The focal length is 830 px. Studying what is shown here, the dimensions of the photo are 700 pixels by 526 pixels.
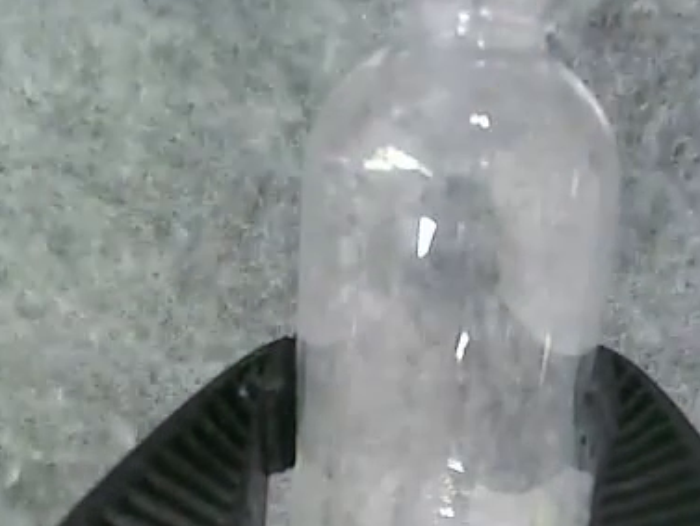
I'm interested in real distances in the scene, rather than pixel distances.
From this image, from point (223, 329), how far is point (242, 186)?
3.1 centimetres

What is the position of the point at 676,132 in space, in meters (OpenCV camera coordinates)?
(0.069, -0.027, 0.170)

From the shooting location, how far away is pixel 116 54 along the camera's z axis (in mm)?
162

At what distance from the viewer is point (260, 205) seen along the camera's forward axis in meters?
0.171

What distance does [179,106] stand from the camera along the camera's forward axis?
0.542 feet

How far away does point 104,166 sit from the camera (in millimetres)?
168

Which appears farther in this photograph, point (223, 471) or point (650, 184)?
point (650, 184)

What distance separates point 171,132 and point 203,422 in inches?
2.83

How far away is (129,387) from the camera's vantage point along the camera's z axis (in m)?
0.180

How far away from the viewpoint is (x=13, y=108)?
0.165 meters

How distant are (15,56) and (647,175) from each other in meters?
0.127

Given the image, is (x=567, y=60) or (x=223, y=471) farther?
(x=567, y=60)

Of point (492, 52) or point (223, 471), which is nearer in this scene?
point (223, 471)

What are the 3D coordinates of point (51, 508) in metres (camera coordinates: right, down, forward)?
(-0.063, 0.052, 0.187)

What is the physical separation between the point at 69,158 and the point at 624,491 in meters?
0.120

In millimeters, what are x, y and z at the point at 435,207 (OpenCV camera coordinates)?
(15, -10, 150)

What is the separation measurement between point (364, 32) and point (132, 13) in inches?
1.71

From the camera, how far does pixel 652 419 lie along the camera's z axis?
0.114 m

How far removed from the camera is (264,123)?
0.546 feet

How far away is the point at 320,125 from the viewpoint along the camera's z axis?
0.163 meters

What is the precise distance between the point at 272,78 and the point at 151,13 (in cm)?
2.5
